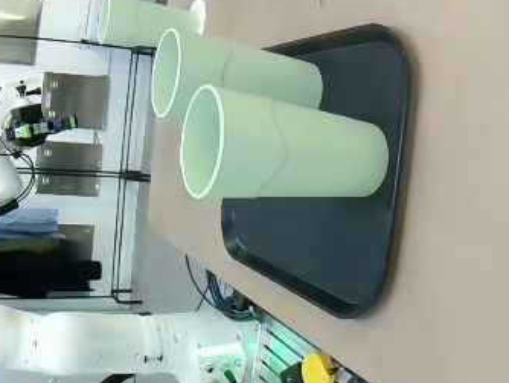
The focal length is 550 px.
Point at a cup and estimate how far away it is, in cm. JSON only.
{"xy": [249, 145], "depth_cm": 38.5}
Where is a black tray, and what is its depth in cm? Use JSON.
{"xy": [323, 247], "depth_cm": 53.6}
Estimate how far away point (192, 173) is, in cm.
44.5
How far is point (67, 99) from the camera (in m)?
4.110
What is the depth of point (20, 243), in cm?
411.7
